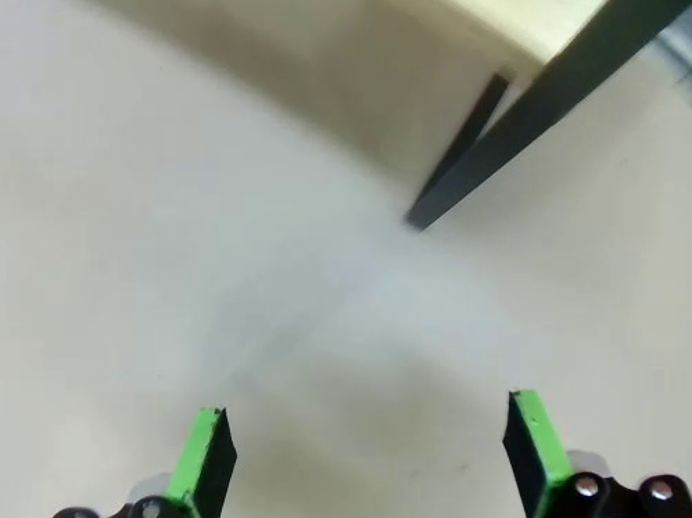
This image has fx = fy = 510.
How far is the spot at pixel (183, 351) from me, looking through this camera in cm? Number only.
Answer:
22.2
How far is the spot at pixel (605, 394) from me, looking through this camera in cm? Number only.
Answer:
22.5
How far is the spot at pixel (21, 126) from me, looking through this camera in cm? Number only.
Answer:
24.2
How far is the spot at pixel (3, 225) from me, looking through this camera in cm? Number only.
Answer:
23.1
